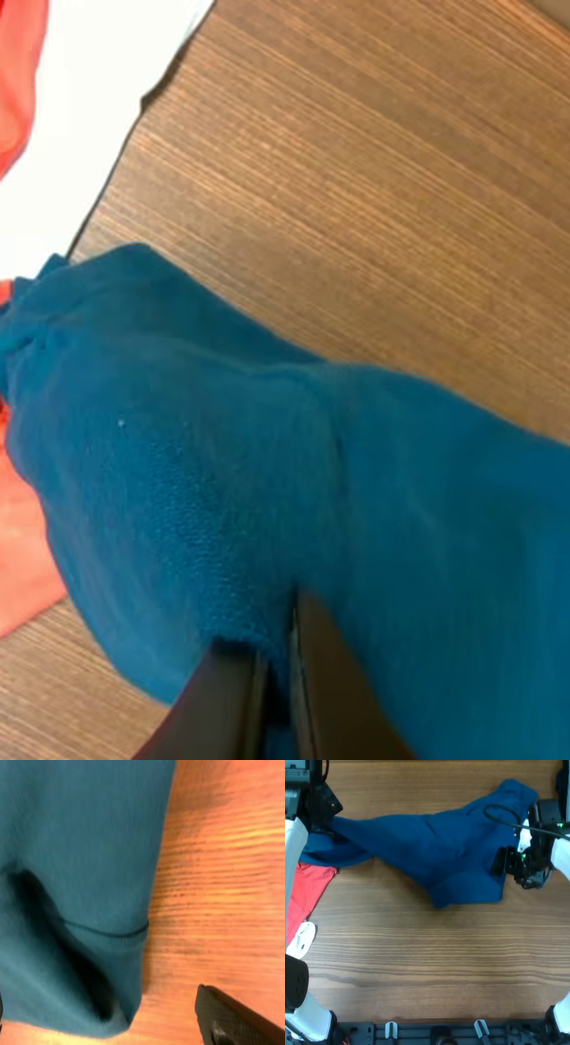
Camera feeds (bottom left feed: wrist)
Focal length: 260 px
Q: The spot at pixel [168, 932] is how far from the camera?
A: ~5.4 inches.
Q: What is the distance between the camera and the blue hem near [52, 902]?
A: ~5.3 inches.
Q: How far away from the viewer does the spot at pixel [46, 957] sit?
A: ~5.4 inches.
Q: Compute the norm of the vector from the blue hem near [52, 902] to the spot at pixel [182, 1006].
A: ~3.7 inches.
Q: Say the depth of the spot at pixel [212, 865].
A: ~4.8 inches.
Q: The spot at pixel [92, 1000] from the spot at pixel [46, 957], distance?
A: ~1.5 inches.
